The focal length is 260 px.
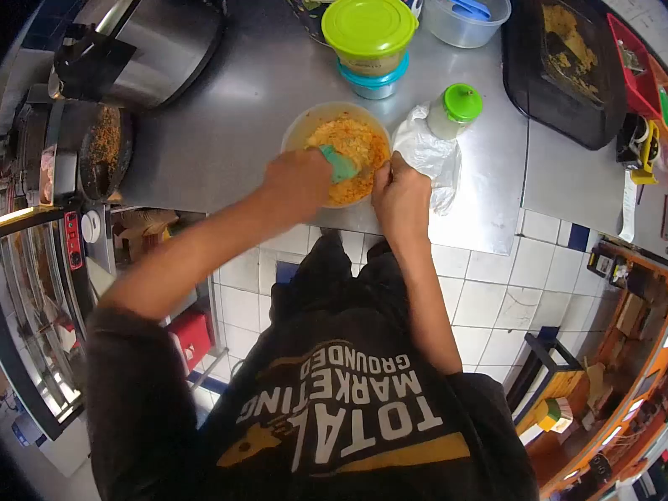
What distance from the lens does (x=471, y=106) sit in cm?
28.1

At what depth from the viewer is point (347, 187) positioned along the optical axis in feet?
1.51

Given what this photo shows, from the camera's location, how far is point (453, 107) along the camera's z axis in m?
0.29

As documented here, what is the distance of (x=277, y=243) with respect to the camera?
53.87 inches

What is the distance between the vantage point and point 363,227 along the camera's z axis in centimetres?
50.8

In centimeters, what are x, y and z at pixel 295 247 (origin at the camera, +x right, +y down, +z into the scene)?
(-20.5, -1.6, 136.9)

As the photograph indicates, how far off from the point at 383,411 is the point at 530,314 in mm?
1490

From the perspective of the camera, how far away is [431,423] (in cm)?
20.6

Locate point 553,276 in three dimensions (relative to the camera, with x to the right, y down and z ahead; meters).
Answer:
(1.284, 0.157, 1.109)

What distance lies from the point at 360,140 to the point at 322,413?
17.45 inches

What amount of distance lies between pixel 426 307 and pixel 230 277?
53.49 inches

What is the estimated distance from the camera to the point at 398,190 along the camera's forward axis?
0.984 feet

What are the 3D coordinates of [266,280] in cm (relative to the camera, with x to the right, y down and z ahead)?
(-38.2, 17.1, 142.8)

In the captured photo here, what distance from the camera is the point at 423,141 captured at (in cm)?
43.3

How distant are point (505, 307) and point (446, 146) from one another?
1.23m

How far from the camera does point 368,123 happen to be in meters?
0.40

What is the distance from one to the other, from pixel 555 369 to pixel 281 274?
1.69 m

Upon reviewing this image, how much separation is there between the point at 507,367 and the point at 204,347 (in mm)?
1923
